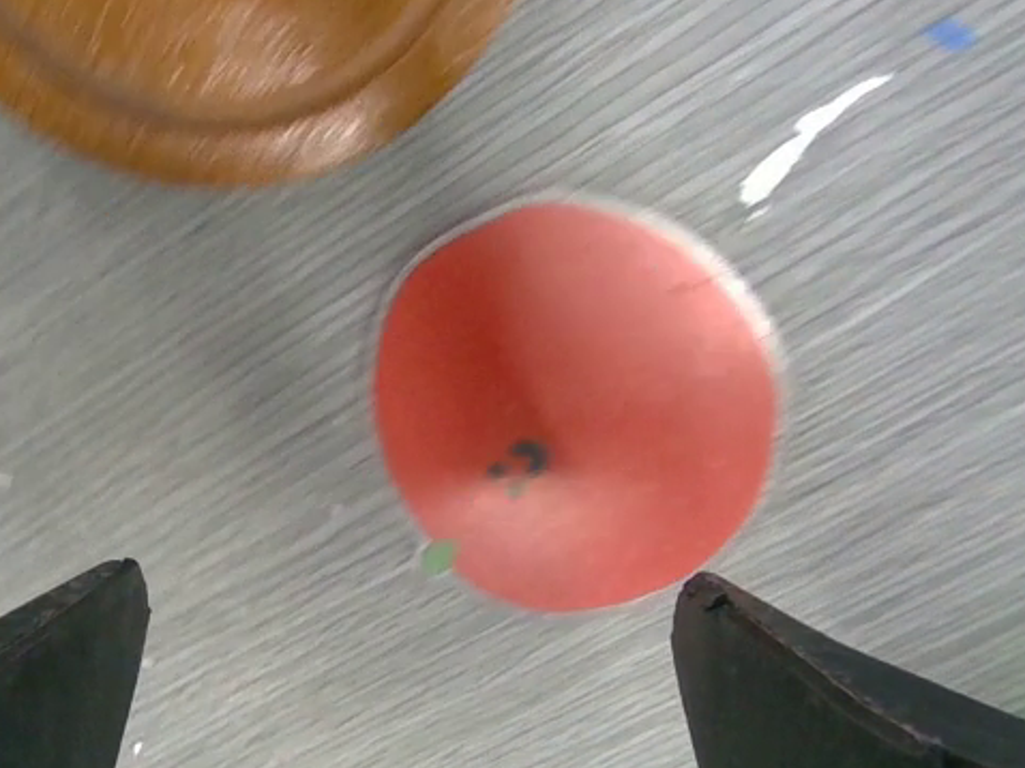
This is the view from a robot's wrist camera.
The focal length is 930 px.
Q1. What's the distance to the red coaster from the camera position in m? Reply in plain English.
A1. The camera is separated from the red coaster by 0.178 meters.

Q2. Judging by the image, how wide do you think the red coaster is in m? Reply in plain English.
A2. Edge to edge, the red coaster spans 0.079 meters.

